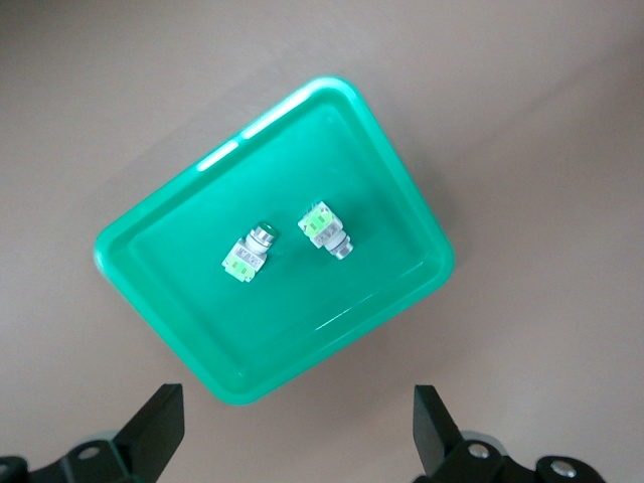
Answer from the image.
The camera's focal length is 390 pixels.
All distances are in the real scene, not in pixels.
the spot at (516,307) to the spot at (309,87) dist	14.3 inches
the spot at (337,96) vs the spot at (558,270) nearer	the spot at (337,96)
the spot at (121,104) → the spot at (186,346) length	10.8 inches
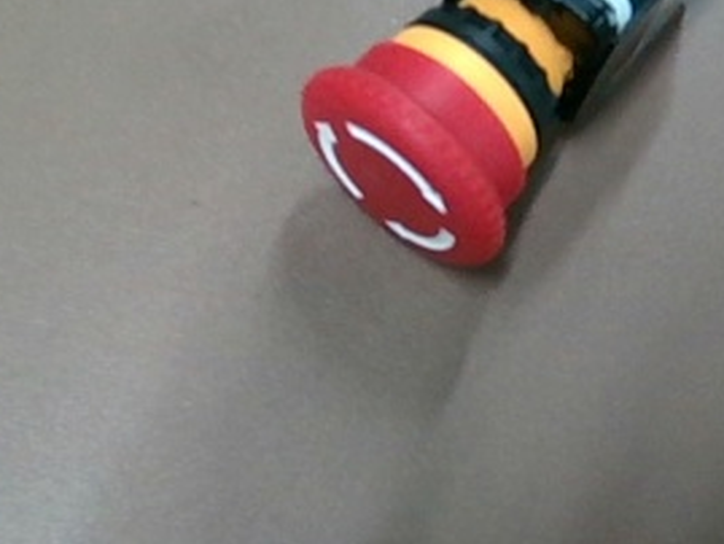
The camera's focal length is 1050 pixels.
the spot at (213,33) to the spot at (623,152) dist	3.0 inches
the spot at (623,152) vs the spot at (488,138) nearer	the spot at (488,138)
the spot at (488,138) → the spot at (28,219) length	3.2 inches
